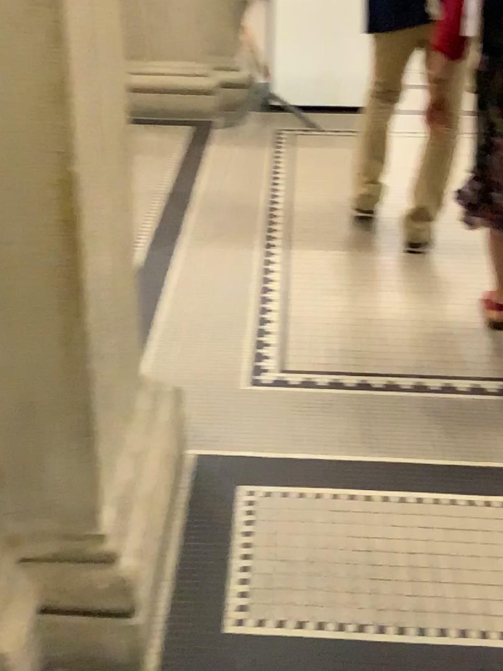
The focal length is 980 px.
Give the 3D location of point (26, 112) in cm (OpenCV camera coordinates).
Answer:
(-34, -34, 149)

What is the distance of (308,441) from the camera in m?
2.58

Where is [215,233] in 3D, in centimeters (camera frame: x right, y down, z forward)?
(-14, -40, 386)

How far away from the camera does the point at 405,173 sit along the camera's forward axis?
3782 mm

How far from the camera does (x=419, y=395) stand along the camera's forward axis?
2.80 meters

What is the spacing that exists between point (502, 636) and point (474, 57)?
140 centimetres

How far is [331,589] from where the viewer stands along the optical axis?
2101mm

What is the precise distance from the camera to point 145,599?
2029mm

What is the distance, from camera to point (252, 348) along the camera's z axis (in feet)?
9.91

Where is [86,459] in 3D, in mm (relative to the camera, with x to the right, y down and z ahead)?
(-298, 223, 1779)

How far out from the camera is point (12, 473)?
1.80m

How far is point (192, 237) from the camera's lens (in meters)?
3.82

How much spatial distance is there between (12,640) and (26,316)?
555mm

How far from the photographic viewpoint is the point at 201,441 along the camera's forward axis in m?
2.59
